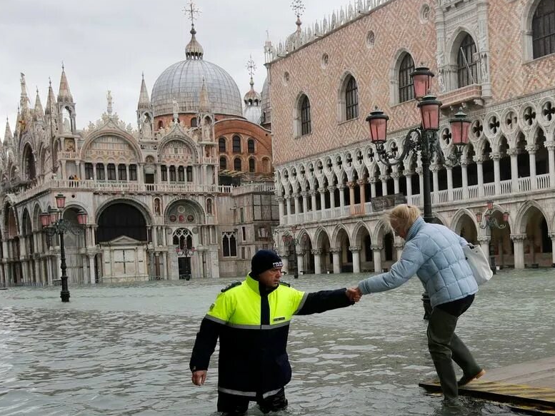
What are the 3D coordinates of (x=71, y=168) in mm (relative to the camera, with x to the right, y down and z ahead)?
(-14270, -2717, 54612)

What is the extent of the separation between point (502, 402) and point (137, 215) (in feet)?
172

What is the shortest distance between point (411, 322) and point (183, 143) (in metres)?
48.1

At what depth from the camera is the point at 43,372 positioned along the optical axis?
8.77 m

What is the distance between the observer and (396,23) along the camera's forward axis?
128ft

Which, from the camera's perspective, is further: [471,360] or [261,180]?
[261,180]

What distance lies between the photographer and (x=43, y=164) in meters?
60.1

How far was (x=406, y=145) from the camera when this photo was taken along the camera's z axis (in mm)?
14361

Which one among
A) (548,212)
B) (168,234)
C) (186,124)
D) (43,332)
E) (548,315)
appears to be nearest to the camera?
(548,315)

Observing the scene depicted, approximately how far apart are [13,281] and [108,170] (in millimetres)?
18167

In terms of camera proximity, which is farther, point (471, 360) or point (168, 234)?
point (168, 234)

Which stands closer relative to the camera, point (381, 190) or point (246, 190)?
point (381, 190)

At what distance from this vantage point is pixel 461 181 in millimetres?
38728

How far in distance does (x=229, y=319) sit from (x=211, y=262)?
51941mm

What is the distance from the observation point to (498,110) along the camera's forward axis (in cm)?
3280

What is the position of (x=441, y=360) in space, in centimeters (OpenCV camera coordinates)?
(121, 113, 539)

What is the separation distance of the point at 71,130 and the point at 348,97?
71.8 feet

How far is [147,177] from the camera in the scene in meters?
57.7

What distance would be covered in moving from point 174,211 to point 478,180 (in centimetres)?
2920

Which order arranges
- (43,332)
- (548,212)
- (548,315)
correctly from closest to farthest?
(548,315), (43,332), (548,212)

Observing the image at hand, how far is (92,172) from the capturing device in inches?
2174

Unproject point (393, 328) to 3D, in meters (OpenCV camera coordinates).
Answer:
(1.76, 1.82, 11.16)

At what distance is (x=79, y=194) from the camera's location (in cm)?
5364
